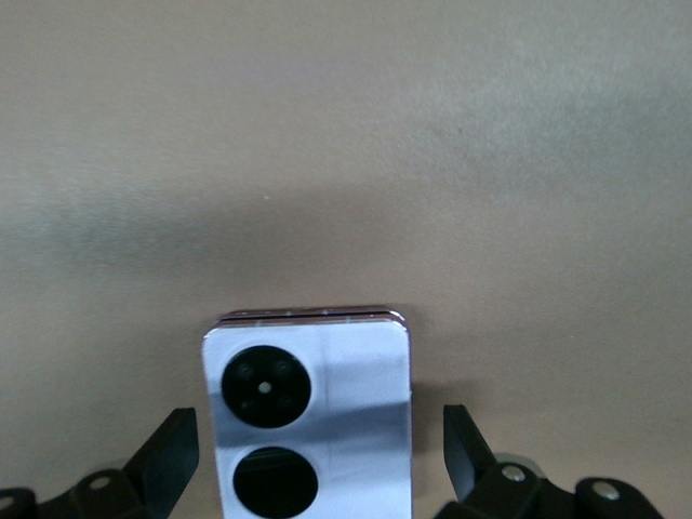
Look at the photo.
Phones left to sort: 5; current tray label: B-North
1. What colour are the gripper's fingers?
The gripper's fingers are black.
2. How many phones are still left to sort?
5 phones
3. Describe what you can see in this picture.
A pale, shiny phone with two large round dark camera circles is at the bottom of the view, partly cut off by the edge. Dark gripper fingers are on either side of it. Behind it is a plain beige-grey surface with soft shadows.
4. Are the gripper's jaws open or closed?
The jaws are open, with one on each side of the phone.
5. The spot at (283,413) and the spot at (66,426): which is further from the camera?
The spot at (66,426)
